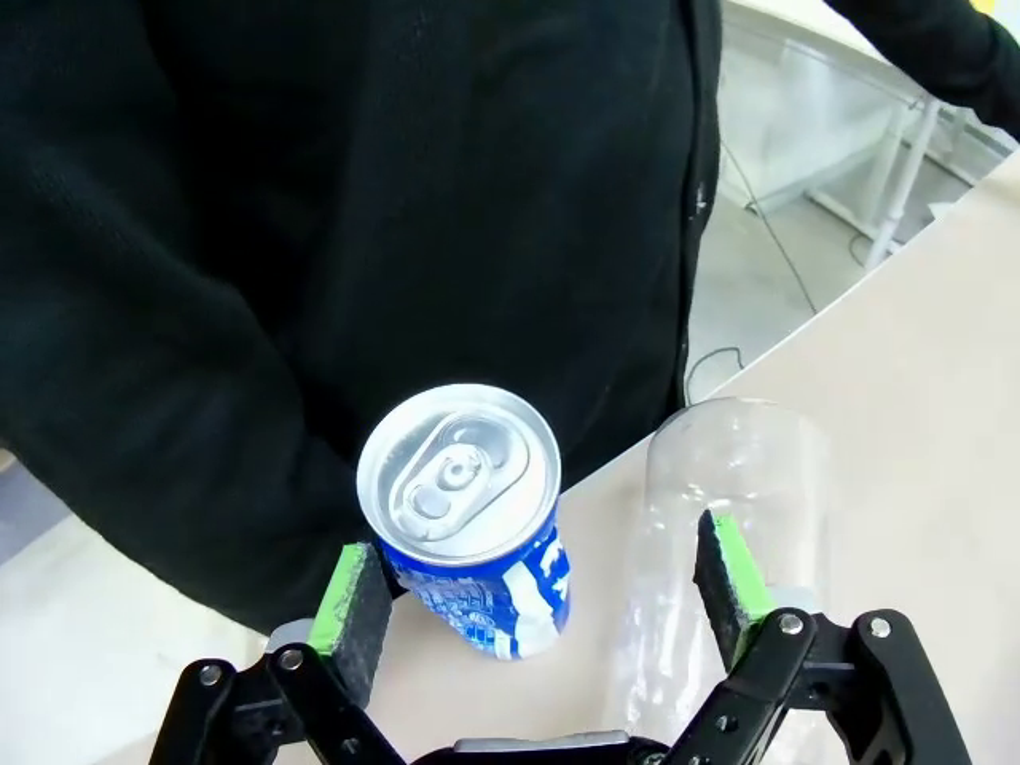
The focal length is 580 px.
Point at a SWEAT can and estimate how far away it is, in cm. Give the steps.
Pixel: (458, 469)
Edge pixels: (375, 530), (554, 516)
Size in the image = √((554 - 375)² + (530 - 516)²) = 180 px
Real size ≈ 4.4 cm
Distance = focal length · real size / size in the image = 580 · 4.4 / 180 = 14.2 cm
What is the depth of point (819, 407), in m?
0.292
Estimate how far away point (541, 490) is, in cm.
14.0
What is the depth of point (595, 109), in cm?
19.0
